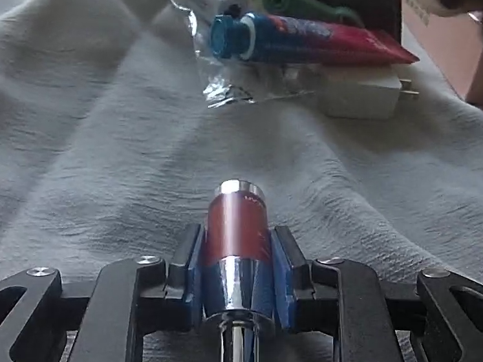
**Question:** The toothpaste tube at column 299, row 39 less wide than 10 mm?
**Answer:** No

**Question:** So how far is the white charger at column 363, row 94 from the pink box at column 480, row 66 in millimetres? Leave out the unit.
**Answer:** 89

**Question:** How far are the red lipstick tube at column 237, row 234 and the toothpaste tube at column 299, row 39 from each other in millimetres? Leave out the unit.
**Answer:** 134

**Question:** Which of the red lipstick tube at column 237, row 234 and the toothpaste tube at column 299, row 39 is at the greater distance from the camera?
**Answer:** toothpaste tube

